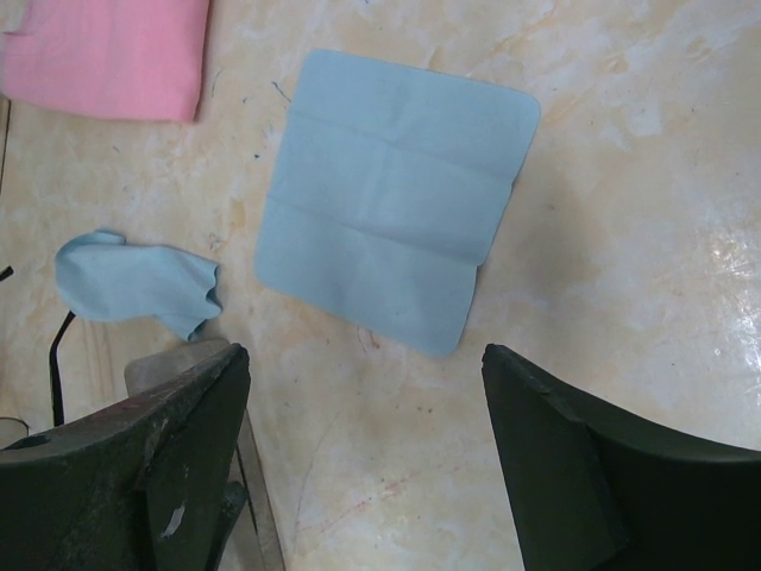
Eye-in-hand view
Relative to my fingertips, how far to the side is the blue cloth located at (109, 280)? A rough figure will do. 19 cm to the left.
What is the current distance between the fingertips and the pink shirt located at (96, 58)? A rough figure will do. 30 cm.
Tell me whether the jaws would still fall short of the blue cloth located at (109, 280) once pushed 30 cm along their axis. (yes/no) No.
